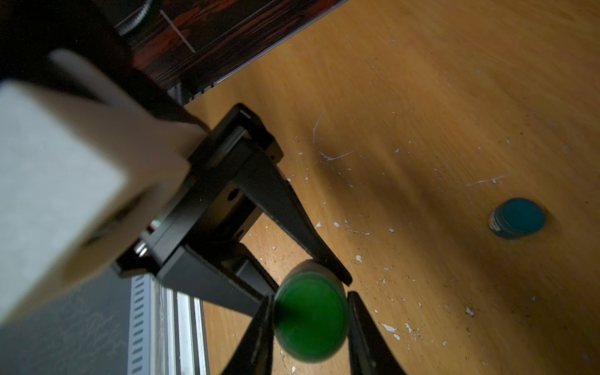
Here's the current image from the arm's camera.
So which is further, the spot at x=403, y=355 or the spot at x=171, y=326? spot at x=171, y=326
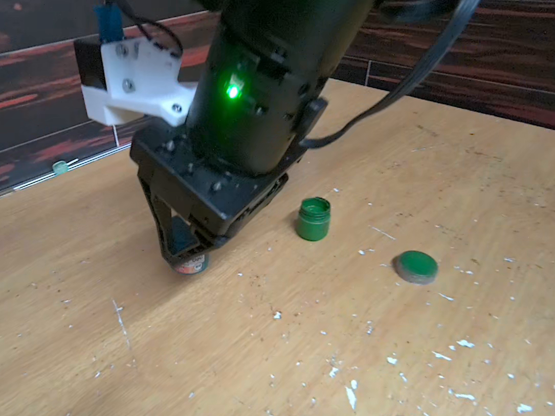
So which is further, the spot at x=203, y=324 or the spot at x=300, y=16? spot at x=203, y=324
